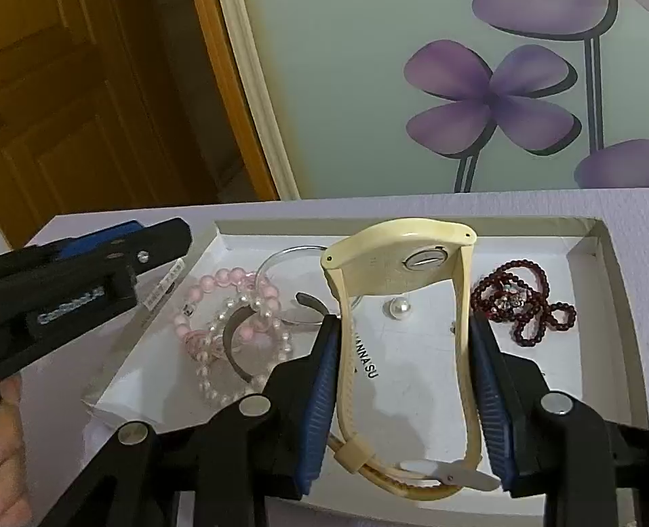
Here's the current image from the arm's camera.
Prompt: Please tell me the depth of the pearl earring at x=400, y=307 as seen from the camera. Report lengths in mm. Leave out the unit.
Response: 247

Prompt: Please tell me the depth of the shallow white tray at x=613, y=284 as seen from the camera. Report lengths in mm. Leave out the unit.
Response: 189

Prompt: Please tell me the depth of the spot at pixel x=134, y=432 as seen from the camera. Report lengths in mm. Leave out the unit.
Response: 74

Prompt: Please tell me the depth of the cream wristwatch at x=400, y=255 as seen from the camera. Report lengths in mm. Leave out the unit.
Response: 121

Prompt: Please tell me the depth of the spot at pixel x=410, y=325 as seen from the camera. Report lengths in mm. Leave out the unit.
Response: 238

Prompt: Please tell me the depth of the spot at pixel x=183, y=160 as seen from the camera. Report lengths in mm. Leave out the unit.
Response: 1889

